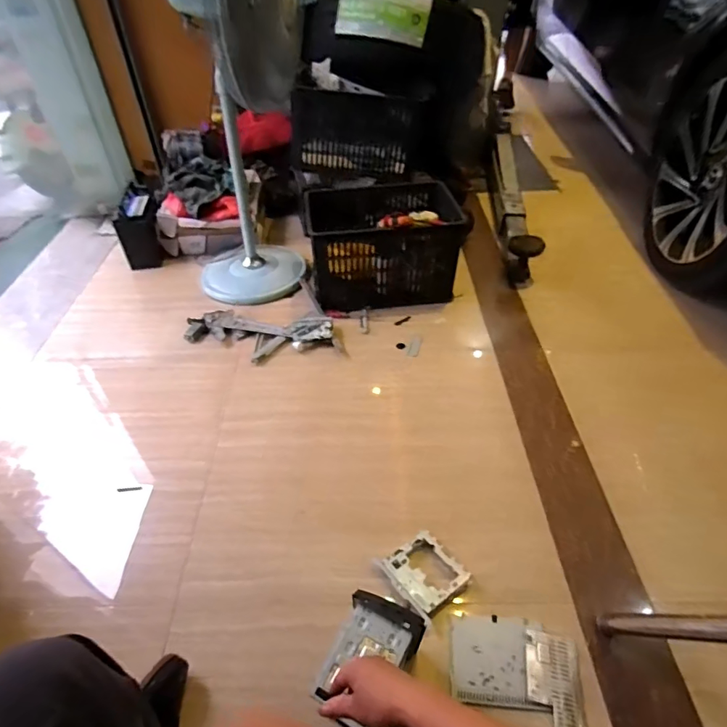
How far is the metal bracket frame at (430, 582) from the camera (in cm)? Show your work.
Opposite edges: (396, 549), (445, 606)
True span ≈ 16.0 cm
Span in pixels = sqrt((445 - 396)^2 + (606 - 549)^2) = 75 px
Focal length ≈ 480 px
Depth = focal length * true span / span in pixels = 480 * 16.0 / 75 = 102.4 cm
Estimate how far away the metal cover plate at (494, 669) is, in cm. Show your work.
Opposite edges: (450, 663), (548, 663)
True span ≈ 18.5 cm
Span in pixels = 548 - 450 = 98 px
Depth = focal length * true span / span in pixels = 480 * 18.5 / 98 = 90.6 cm
